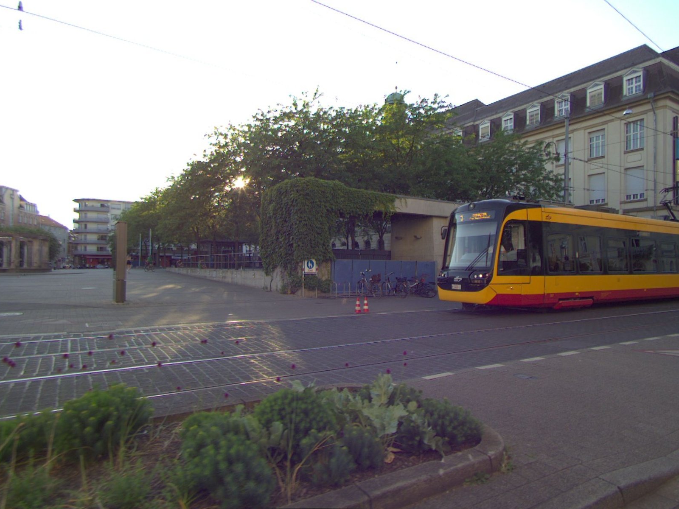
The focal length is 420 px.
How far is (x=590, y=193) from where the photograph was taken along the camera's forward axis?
46228mm

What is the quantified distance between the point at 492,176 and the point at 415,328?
27.2 metres

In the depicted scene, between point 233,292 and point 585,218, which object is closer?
point 585,218

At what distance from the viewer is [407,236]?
24.4m

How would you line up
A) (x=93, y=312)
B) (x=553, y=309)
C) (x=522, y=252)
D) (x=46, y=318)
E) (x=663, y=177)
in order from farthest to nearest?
1. (x=663, y=177)
2. (x=553, y=309)
3. (x=522, y=252)
4. (x=93, y=312)
5. (x=46, y=318)

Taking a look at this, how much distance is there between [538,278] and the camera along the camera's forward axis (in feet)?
42.5

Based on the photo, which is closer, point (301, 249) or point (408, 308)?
point (408, 308)

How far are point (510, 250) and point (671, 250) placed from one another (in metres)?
10.4

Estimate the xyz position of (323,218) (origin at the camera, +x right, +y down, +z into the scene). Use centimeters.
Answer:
(-75, -155, 1865)

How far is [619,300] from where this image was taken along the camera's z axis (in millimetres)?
17845

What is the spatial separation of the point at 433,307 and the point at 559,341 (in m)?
6.07

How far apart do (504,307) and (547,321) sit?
323 cm

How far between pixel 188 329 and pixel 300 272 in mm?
9087

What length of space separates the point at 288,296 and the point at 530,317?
9211 mm

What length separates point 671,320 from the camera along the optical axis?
451 inches

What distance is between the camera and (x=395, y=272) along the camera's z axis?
837 inches

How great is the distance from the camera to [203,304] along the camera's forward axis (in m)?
14.0

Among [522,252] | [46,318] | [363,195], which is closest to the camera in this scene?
[46,318]

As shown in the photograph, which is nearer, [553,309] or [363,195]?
[553,309]

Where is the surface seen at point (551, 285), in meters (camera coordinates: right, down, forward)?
(6.50, 0.93, 13.23)

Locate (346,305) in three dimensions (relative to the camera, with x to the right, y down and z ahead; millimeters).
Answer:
(218, 1714, 14575)

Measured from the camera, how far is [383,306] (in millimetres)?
14850

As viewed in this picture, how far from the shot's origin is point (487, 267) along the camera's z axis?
12541 mm
